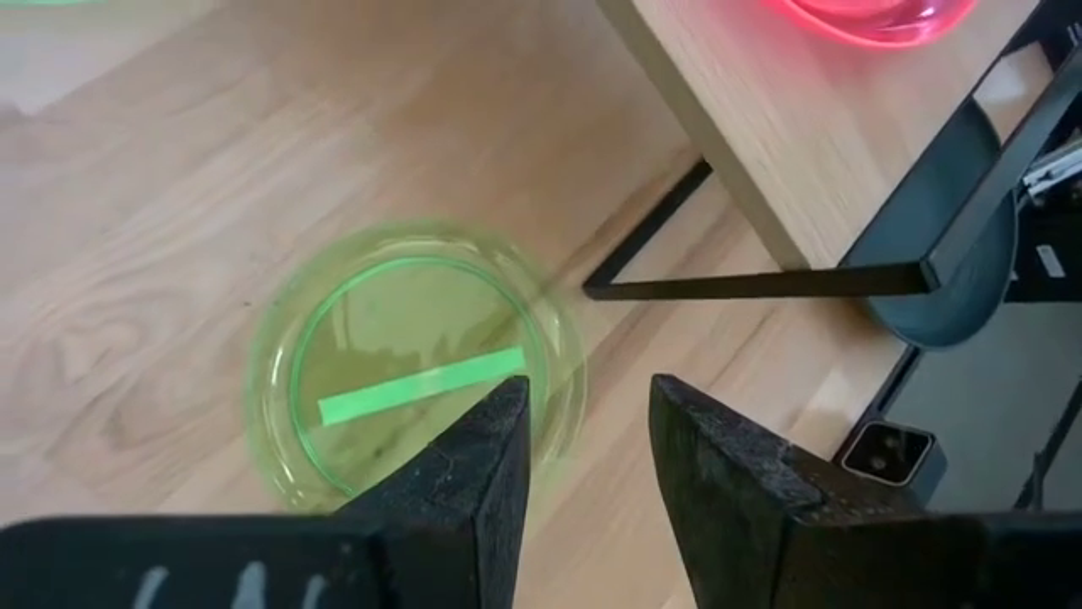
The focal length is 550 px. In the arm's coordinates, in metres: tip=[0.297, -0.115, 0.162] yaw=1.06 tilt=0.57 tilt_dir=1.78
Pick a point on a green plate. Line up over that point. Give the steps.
Green plate: at (415, 315)
Going straight down, the gripper lands at: (414, 357)
Error right in the image ≈ 0.000 m
Error up in the image ≈ 0.020 m
Image right, in the arm's axes = (cos(yaw), sin(yaw)) = (cos(1.06), sin(1.06)) = (0.489, 0.872)
Image up, in the arm's axes = (-sin(yaw), cos(yaw)) = (-0.872, 0.489)
Move = error right × image right + error up × image up = 0.000 × (0.489, 0.872) + 0.020 × (-0.872, 0.489) = (-0.017, 0.010) m
Goal = tip + move = (0.297, -0.115) + (-0.017, 0.010) = (0.280, -0.105) m
Length of the move = √((-0.017)² + 0.010²) = 0.01972 m
Lined up already (within 0.02 m)? 0.01972 < 0.02, so yes
